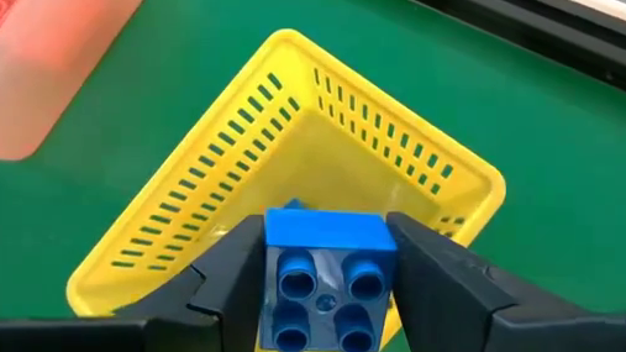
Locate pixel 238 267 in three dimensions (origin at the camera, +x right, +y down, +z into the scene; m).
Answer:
(-0.014, 0.017, 0.075)

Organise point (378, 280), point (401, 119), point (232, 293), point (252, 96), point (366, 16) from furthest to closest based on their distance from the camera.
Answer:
point (366, 16) > point (252, 96) > point (401, 119) > point (378, 280) > point (232, 293)

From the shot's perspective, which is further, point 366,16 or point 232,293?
point 366,16

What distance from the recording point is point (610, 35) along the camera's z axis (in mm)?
194

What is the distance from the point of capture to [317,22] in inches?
9.54

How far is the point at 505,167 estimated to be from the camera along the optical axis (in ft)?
0.668

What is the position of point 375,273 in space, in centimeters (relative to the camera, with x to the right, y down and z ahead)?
(1.4, 2.2, 9.2)

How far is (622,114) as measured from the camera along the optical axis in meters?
0.198

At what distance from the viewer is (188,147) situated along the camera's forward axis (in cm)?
17.7

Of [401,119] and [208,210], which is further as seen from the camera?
[208,210]

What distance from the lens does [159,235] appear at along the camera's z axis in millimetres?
195

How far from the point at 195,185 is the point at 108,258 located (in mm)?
51

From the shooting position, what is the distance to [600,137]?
19.8 centimetres

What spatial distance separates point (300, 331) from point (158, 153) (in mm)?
185

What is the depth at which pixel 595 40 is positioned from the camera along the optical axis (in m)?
0.195

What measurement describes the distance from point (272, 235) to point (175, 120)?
6.96 inches

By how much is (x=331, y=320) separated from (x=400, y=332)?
0.113 metres

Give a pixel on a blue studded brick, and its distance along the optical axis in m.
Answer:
[327, 279], 0.095 m
